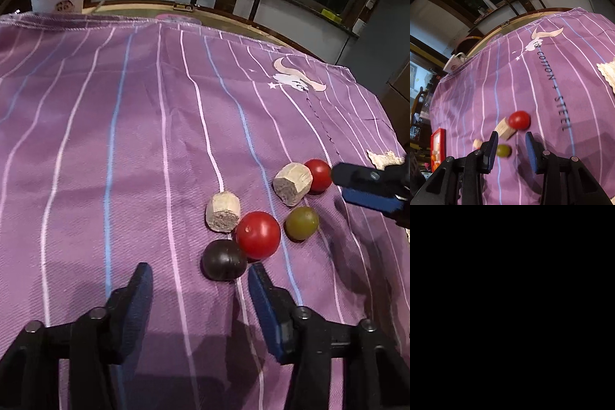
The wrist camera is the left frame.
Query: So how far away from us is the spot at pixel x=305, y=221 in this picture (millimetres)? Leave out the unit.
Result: 163
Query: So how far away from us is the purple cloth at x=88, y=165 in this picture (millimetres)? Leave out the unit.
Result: 158
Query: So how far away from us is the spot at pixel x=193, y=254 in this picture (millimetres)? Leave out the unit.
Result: 148
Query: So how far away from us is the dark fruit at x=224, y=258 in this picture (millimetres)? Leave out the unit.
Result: 134
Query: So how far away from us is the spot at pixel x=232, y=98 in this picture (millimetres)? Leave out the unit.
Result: 243
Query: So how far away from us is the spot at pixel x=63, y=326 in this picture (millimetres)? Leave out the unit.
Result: 68
